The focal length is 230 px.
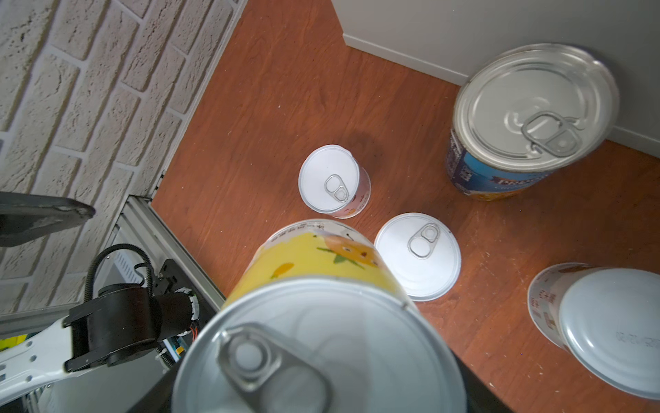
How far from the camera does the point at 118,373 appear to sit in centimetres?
46.4

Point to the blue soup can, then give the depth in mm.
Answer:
[528, 118], 158 mm

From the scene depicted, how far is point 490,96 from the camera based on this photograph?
168 mm

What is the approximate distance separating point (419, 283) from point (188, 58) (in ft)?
1.976

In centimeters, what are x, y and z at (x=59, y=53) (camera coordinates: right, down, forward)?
(-40.6, -22.0, 36.7)

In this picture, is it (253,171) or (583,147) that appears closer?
(583,147)

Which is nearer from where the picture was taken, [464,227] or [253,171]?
[464,227]

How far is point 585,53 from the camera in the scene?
0.146 m

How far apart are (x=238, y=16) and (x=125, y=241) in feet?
1.789

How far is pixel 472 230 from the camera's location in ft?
0.823

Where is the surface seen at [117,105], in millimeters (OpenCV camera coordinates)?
(-388, -175, 452)

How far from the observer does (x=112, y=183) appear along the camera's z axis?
50.9 cm

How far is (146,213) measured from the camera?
1.685 feet

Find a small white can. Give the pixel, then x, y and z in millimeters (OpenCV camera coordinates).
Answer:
[418,255], at (95, 48, 216)

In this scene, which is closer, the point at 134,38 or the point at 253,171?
the point at 253,171

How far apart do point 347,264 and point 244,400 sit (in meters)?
0.042

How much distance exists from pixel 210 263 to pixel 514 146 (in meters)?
0.429

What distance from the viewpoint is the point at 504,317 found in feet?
0.751

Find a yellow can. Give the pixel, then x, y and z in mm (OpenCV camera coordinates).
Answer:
(314,322), at (0, 29, 58)

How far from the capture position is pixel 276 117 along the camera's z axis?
0.393m
